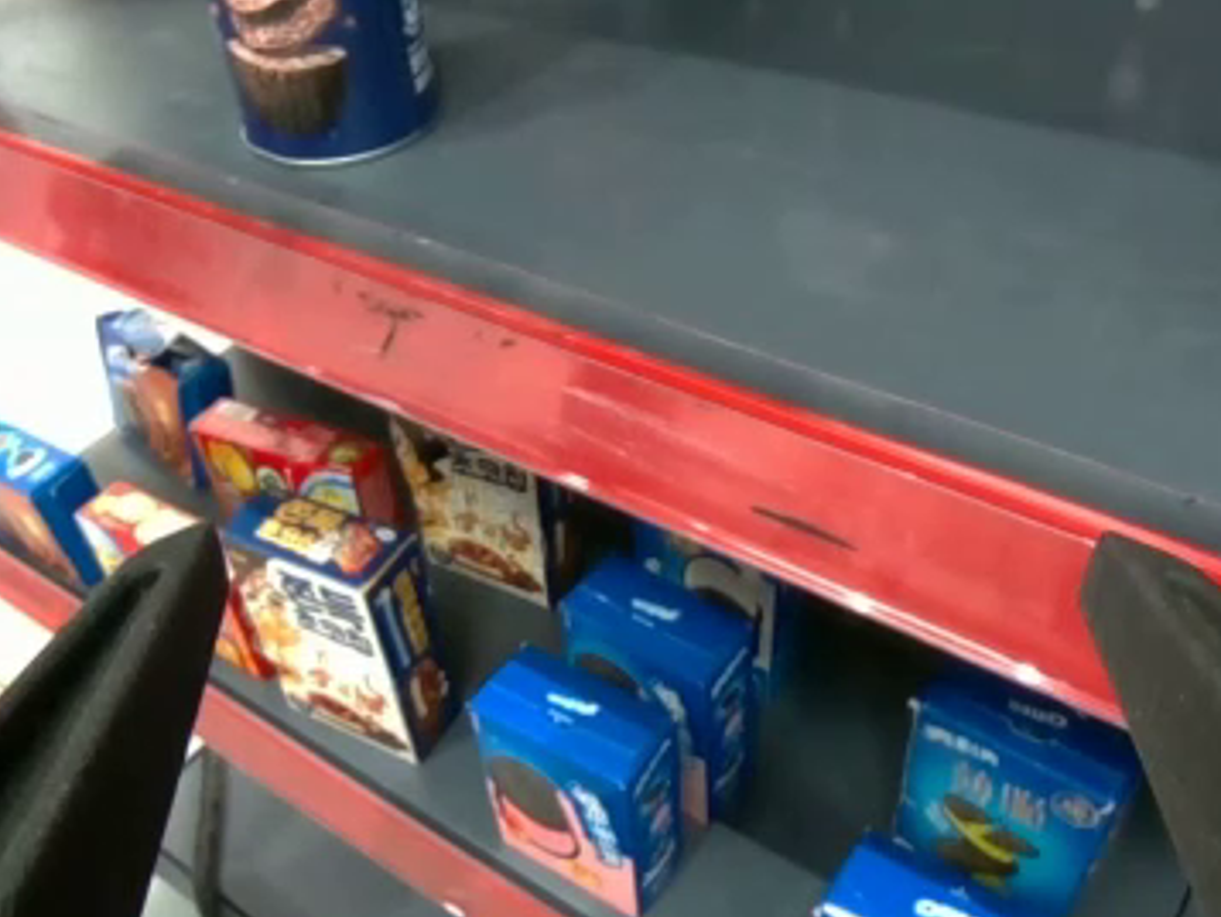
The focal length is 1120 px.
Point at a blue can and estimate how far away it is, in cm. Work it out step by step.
Position in the image: (333, 70)
Edges: (234, 73), (432, 73)
Size in the image = 432 - 234 = 198 px
Real size ≈ 6.2 cm
Depth = focal length * real size / size in the image = 1120 * 6.2 / 198 = 35.1 cm
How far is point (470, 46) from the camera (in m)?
0.416
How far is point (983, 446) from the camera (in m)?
0.248
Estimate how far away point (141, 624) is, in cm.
10.2
